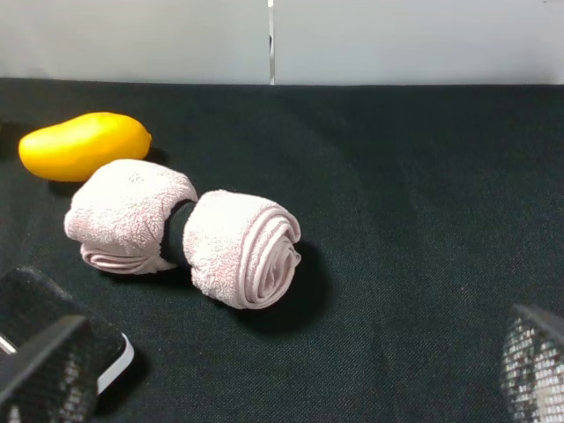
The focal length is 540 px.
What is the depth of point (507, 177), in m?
0.549
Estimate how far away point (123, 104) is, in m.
0.625
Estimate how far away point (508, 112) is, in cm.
62.5
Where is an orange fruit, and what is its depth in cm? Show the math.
Pixel: (84, 144)
Endpoints: (25, 167), (145, 128)
Size in the image = √((145 − 25)² + (167 − 128)²) = 126 px
Physical size ≈ 11.6 cm
Distance from the camera = focal length × physical size / size in the image = 540 × 11.6 / 126 = 49.7 cm
